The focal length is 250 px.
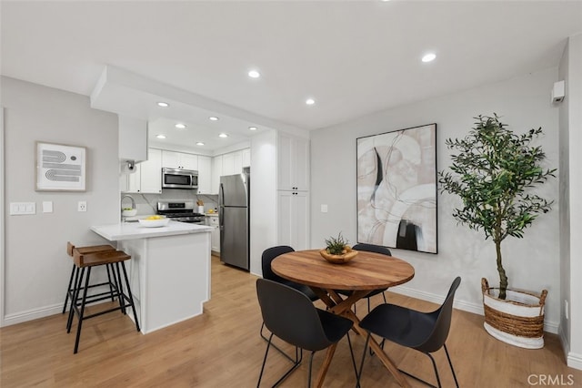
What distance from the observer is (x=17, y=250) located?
2.54 m

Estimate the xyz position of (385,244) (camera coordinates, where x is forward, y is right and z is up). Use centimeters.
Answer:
(341, 126, -68)

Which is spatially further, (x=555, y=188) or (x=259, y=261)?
(x=259, y=261)

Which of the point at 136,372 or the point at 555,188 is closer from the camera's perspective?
the point at 136,372

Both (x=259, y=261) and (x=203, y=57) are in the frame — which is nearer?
(x=203, y=57)

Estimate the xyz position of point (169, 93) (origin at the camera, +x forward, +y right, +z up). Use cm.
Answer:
(270, -129, 107)

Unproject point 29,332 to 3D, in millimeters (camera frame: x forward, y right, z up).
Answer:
(2342, -2406, -1276)

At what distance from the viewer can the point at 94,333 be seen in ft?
7.57

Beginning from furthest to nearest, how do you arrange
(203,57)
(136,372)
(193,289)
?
(193,289), (203,57), (136,372)

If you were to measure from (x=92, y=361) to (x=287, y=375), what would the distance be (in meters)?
1.50

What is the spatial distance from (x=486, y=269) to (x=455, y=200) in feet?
2.55

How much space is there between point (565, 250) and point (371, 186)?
194 centimetres

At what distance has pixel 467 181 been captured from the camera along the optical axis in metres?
2.49

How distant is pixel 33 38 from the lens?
192 centimetres

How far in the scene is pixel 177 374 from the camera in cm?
181

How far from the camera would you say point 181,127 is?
13.6 feet

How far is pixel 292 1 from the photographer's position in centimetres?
157

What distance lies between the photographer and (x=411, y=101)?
317 centimetres

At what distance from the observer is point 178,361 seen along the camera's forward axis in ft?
6.43

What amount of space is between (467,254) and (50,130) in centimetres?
472

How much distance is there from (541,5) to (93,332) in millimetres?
4244

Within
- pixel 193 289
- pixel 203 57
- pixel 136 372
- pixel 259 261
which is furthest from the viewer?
pixel 259 261

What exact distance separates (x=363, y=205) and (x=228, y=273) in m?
2.47
